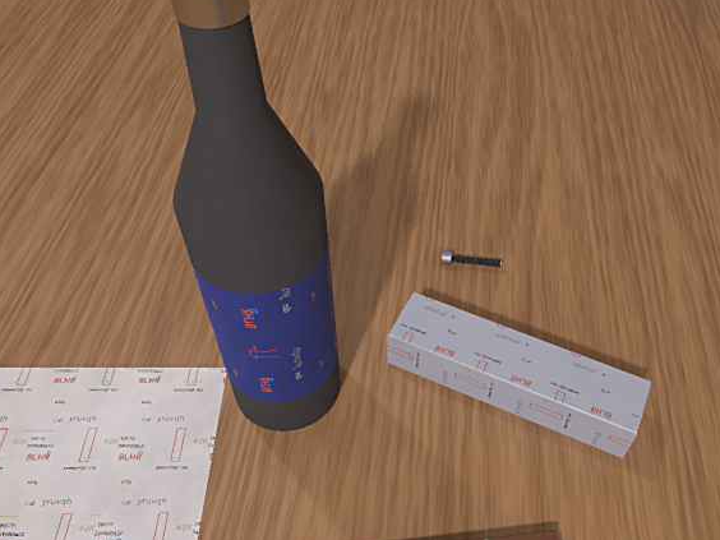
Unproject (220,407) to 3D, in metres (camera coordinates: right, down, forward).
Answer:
(-0.098, 0.097, 0.489)

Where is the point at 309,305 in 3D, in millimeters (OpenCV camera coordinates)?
(-28, 20, 388)

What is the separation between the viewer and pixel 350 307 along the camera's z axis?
0.546 meters

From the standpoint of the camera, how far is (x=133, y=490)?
0.451 m

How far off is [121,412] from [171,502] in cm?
8.0

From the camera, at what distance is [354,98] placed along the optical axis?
72.8 centimetres

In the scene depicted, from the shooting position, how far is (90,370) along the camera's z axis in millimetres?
513

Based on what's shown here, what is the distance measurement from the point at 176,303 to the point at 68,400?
105 mm

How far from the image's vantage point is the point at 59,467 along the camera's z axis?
463 millimetres

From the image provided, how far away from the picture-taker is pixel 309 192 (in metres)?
0.346

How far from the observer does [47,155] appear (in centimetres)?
67.5

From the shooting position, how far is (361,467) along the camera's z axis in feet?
1.494

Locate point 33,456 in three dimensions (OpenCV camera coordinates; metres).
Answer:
(-0.215, 0.124, 0.469)

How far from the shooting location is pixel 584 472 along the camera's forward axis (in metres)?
0.447
